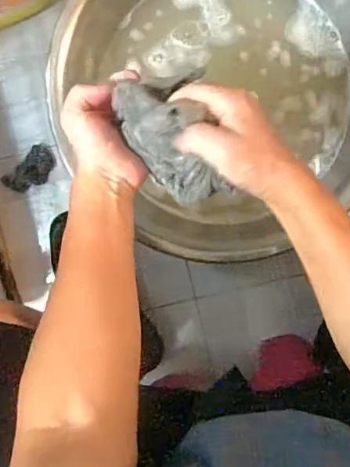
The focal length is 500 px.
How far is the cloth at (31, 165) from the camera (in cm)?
83.5
